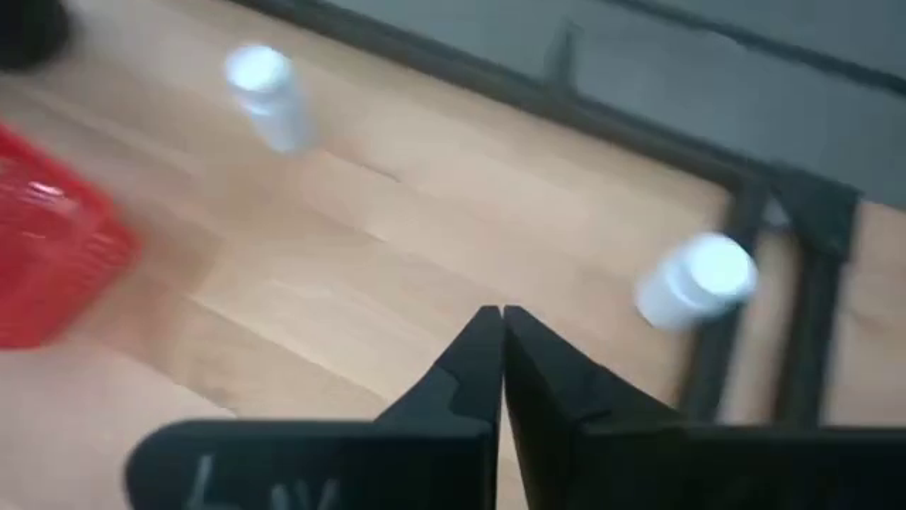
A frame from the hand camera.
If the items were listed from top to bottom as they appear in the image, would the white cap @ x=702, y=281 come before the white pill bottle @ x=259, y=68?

no

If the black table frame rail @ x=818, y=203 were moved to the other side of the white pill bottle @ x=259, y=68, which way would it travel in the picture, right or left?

left

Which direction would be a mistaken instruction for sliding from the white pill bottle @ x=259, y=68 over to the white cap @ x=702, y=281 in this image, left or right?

left

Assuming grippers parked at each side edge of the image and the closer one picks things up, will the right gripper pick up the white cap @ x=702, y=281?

yes

